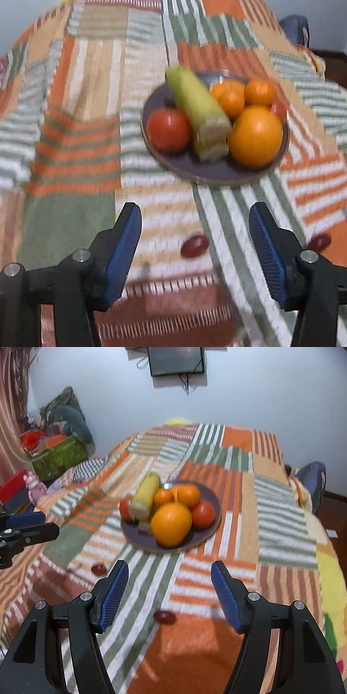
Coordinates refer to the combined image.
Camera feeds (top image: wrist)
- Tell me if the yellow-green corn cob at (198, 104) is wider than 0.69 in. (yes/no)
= yes
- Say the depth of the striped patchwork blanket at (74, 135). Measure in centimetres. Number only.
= 29.8
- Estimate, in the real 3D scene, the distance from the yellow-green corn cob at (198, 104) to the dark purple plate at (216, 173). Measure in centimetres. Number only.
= 7.9
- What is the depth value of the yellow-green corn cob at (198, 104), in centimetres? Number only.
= 25.3
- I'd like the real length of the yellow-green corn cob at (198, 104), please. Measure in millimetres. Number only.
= 120
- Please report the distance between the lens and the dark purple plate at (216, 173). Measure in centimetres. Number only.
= 27.5
